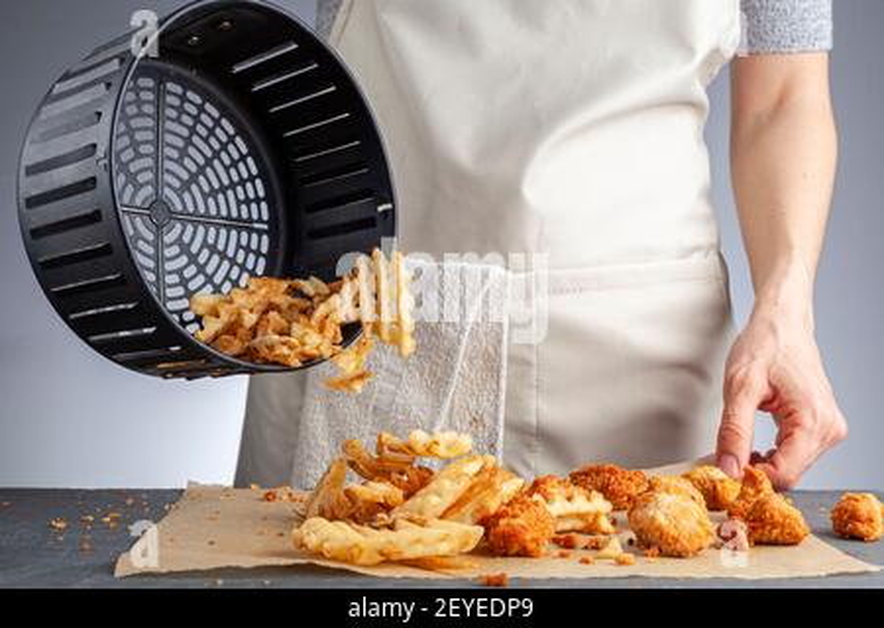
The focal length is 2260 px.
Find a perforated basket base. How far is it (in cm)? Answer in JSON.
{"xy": [193, 189], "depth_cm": 158.5}
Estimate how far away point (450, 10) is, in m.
1.877
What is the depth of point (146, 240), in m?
1.530
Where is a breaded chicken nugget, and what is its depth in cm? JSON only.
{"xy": [670, 523], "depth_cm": 145.9}
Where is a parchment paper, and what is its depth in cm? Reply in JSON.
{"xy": [268, 544], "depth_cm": 149.3}
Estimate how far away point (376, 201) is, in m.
1.613
